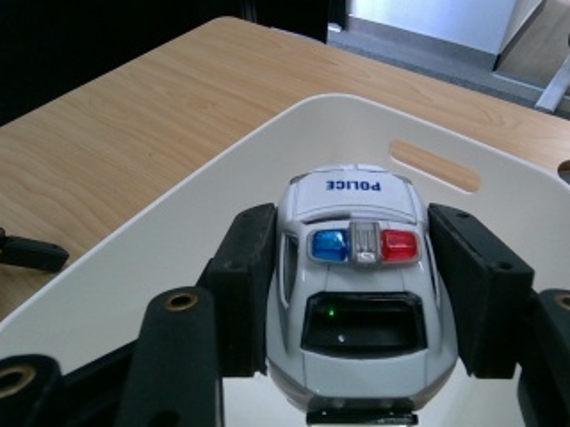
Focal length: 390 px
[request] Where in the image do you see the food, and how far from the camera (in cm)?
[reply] food not found
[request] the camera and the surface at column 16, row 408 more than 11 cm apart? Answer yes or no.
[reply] no
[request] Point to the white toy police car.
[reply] column 360, row 267
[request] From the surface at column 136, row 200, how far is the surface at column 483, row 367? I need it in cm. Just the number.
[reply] 33.9
